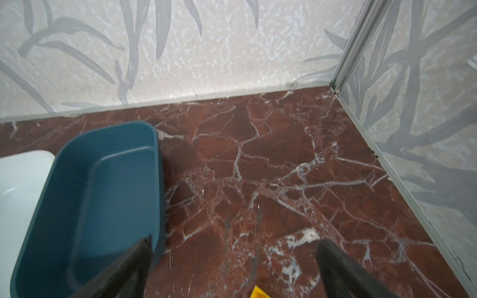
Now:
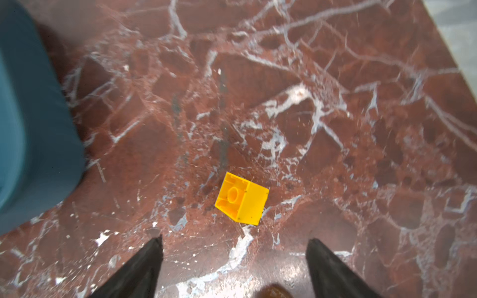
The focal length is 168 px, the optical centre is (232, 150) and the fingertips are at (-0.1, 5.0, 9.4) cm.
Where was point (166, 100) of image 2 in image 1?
[222, 218]
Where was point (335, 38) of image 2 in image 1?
[336, 201]
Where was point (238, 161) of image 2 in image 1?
[264, 278]
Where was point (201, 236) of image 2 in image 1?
out of view
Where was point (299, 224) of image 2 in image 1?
out of view
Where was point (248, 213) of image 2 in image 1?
out of view
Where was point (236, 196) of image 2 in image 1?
out of view
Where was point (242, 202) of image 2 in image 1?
out of view
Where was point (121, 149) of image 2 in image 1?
[187, 246]
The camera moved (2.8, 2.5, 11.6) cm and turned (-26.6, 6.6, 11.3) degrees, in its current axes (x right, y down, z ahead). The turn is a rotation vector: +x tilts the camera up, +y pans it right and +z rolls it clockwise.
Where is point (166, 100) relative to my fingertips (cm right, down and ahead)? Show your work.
In image 1: (222, 218)
Lens distortion: small
With the camera's turn undone = (222, 218) rotated by (26.6, -6.6, -11.3) degrees = (209, 140)
Parallax in x = 209 - 166 = 43 px
Pixels from centre = 209 - 232 = -23 px
Depth = (focal length * move right - pixels from centre * move ahead) / parallax = (168 * 2.8 - (-23) * 11.6) / 43 = (470.4 - (-266.8)) / 43 = 737.2 / 43 = 17.1 cm
Right of the camera: about -6.7 cm
Down from the camera: about -4.8 cm
From the fingertips = (right, down, depth) - fingertips = (-6.7, -4.8, 17.1) - (-0.1, 5.0, 9.4) = (-6.6, -9.8, 7.7) cm
Between the fingers? no
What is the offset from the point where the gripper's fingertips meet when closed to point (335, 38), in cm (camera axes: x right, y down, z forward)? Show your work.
In image 1: (336, 201)
Lens distortion: small, but non-square pixels can throw off triangulation
Depth: about 18.6 cm
Right of the camera: about 11.4 cm
Down from the camera: about -11.6 cm
From the fingertips = (right, down, depth) - fingertips = (11.4, -11.6, 18.6) - (-0.1, 5.0, 9.4) = (11.5, -16.6, 9.2) cm
Between the fingers? no
